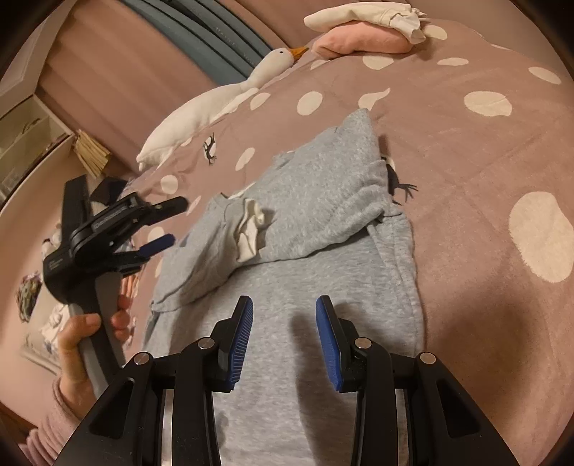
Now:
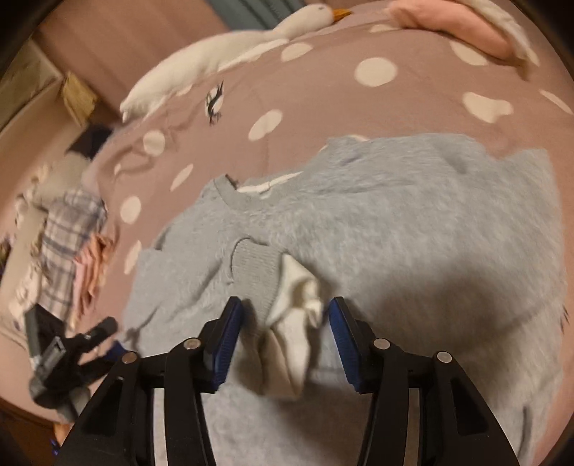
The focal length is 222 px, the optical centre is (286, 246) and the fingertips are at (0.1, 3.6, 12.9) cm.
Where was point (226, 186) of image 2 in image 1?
[221, 199]
